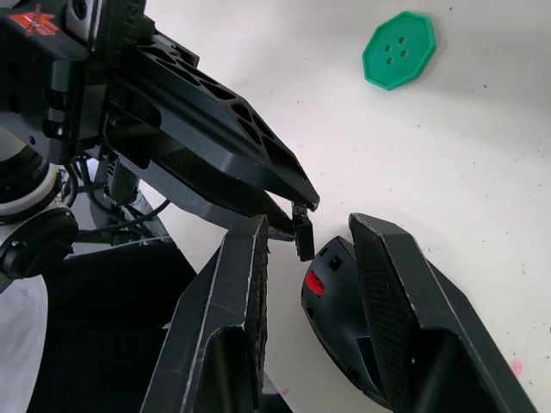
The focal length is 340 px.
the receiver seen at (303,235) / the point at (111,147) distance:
0.074 m
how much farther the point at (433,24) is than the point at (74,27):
0.089 m
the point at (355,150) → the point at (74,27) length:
0.163 m
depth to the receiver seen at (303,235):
0.104 m
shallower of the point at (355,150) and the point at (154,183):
the point at (154,183)
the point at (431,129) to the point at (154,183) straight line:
0.149 m
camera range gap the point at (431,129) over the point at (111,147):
0.065 m
